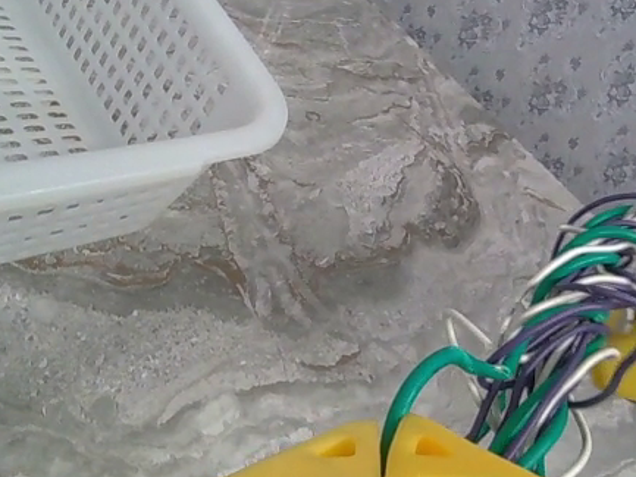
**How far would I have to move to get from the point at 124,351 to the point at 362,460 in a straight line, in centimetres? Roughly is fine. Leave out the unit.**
22

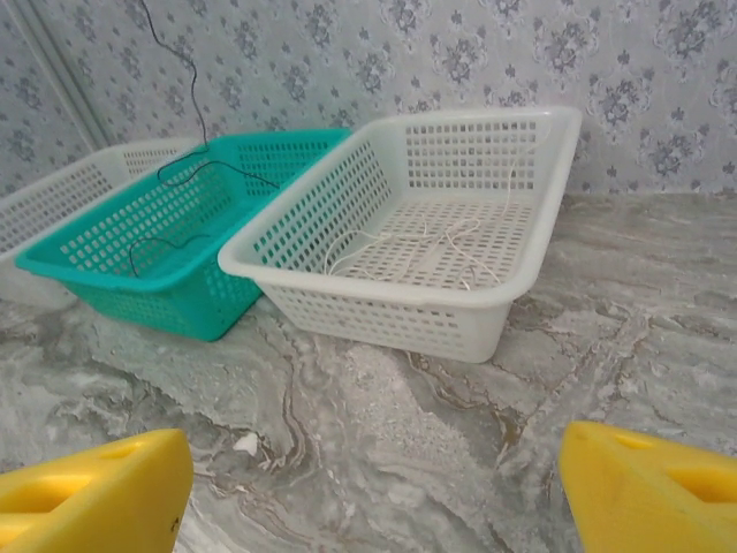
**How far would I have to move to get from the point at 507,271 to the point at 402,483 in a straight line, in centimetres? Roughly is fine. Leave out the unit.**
23

